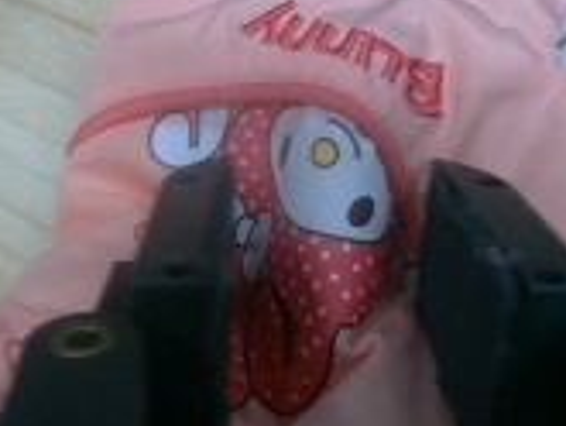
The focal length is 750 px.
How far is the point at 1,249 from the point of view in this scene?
0.431 ft

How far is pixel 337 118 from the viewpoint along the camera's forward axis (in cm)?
10.6

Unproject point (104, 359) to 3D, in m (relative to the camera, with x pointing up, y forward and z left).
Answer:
(-0.013, 0.066, 0.016)

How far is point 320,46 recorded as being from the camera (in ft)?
0.374

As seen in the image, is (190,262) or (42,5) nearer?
(190,262)

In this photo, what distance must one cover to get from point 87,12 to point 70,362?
0.107 meters

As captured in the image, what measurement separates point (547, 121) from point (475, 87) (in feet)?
0.041

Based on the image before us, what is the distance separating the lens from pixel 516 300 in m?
0.076

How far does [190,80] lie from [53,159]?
3.8 centimetres

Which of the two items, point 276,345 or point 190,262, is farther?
point 276,345

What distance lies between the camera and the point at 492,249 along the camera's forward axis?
8.1 cm

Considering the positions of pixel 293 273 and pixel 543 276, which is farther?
pixel 293 273

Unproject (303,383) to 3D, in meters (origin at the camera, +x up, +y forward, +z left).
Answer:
(-0.022, 0.096, -0.003)

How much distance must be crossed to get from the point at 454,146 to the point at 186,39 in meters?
0.046

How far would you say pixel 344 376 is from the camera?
3.80 inches

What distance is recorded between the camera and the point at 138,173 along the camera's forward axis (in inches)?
4.52

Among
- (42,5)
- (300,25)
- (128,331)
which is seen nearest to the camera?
(128,331)

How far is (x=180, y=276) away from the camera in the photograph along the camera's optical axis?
2.94 inches

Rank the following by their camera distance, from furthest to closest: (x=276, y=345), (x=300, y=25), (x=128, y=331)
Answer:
(x=300, y=25) → (x=276, y=345) → (x=128, y=331)

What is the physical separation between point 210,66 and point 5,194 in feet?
0.158

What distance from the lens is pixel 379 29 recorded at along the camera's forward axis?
116mm

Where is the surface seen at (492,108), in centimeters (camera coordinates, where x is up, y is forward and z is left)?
(1.6, 11.7, -3.2)
